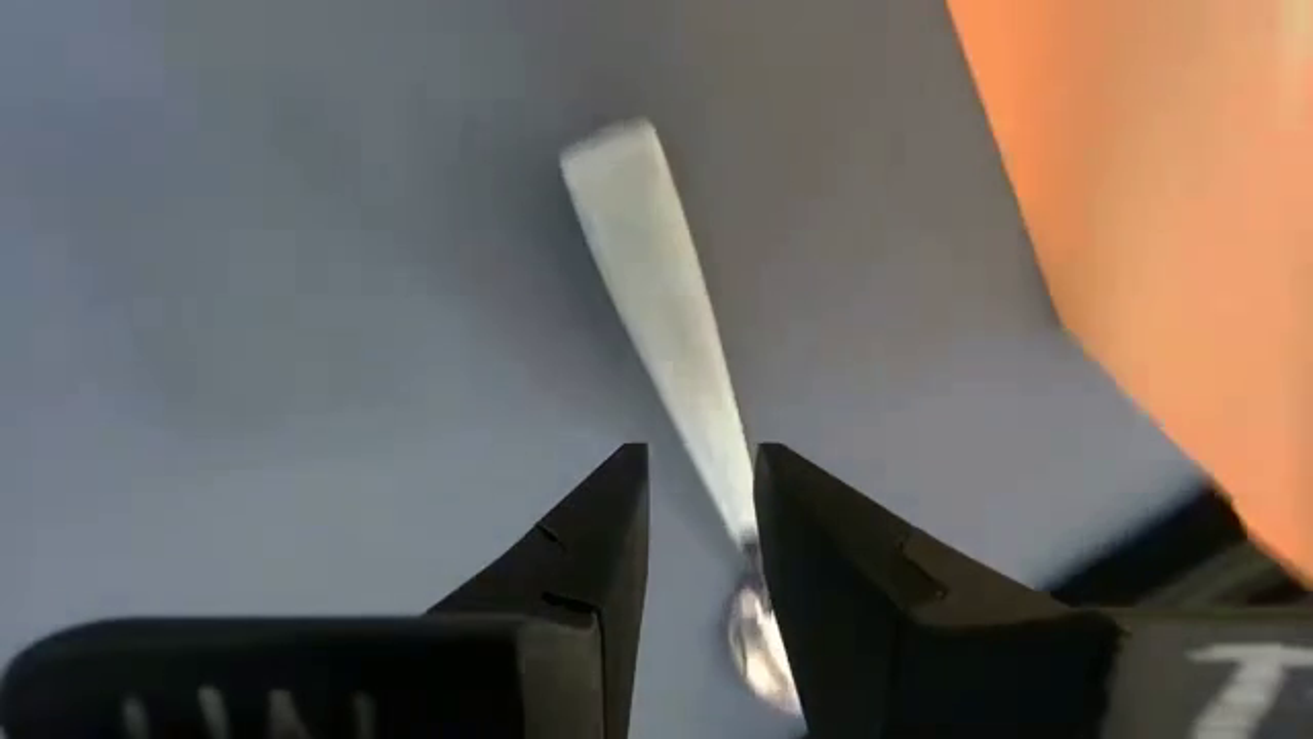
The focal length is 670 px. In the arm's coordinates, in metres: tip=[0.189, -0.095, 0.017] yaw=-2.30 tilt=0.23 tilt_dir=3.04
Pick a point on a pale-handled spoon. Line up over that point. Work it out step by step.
Pale-handled spoon: at (661, 308)
Going straight down, the gripper lands at: (692, 410)
Offset right in the image ~ -0.007 m
Offset up in the image ~ 0.021 m
Image right, in the arm's axes = (cos(yaw), sin(yaw)) = (cos(-2.30), sin(-2.30)) = (-0.666, -0.746)
Image up, in the arm's axes = (-sin(yaw), cos(yaw)) = (0.746, -0.666)
Move = offset right * image right + offset up * image up = -0.007 * (-0.666, -0.746) + 0.021 * (0.746, -0.666) = (0.020, -0.009) m
New position = tip + move = (0.189, -0.095) + (0.020, -0.009) = (0.209, -0.104) m
Distance to move = sqrt(0.020**2 + (-0.009)**2) = 0.022 m
Lined up before the move (within 0.02 m)? 0.022 >= 0.02, so no
